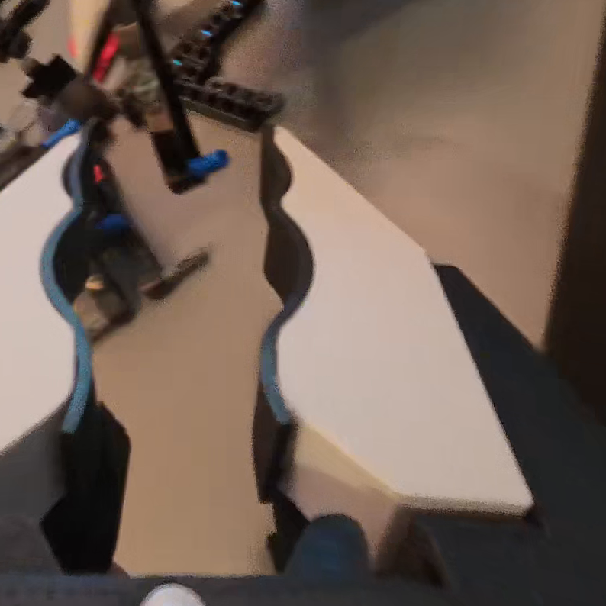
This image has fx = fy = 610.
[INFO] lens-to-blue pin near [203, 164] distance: 15.7 centimetres
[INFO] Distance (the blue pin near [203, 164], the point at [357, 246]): 7.2 centimetres
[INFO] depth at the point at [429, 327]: 8.9 centimetres
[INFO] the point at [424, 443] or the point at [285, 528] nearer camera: the point at [424, 443]
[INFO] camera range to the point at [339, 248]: 9.9 centimetres
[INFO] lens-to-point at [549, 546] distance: 6.9 centimetres
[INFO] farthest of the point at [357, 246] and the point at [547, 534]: the point at [357, 246]
